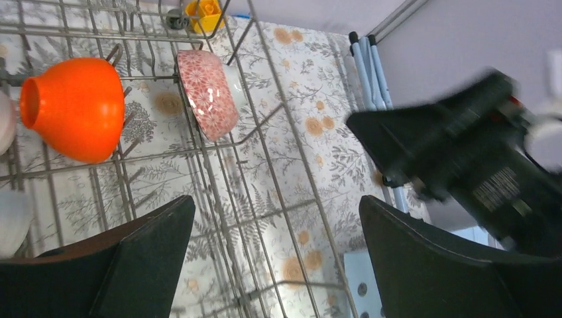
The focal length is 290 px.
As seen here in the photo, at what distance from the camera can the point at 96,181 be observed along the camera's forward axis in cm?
33.9

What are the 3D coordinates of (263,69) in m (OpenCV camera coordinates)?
(-0.035, -0.171, 0.528)

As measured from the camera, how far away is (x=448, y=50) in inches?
24.39

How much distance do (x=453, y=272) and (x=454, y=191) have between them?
6.91 inches

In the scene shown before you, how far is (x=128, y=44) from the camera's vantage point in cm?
41.4

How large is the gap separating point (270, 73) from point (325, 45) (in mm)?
192

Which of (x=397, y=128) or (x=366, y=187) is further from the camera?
(x=366, y=187)

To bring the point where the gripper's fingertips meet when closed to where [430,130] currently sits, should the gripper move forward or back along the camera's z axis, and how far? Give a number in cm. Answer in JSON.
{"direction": "forward", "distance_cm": 5.8}

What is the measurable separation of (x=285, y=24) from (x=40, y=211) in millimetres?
529

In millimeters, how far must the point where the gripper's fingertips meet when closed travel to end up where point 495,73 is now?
167

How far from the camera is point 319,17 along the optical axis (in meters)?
0.621

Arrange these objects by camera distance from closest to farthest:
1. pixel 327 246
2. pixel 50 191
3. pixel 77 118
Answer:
pixel 77 118 → pixel 50 191 → pixel 327 246

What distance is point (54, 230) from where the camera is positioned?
1.003ft

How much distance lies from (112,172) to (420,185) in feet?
1.128

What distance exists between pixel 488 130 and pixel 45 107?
35.9 cm

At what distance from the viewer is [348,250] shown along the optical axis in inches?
19.59

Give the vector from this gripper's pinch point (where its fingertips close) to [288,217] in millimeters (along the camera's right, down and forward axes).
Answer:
(12, 70, 308)

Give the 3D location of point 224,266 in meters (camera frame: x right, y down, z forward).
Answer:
(-0.078, 0.141, 0.384)

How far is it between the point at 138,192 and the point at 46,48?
0.709 ft

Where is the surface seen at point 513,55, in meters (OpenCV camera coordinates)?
(0.434, -0.200, 0.530)

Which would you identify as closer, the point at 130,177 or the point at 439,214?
the point at 130,177

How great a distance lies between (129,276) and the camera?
8.5 cm

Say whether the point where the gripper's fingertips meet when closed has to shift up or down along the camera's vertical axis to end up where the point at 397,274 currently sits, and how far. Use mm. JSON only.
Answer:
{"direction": "down", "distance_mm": 22}

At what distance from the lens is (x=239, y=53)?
1.679 feet

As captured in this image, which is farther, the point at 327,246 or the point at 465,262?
the point at 327,246

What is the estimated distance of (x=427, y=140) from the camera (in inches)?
8.02

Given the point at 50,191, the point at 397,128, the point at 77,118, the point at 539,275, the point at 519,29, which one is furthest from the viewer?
the point at 519,29
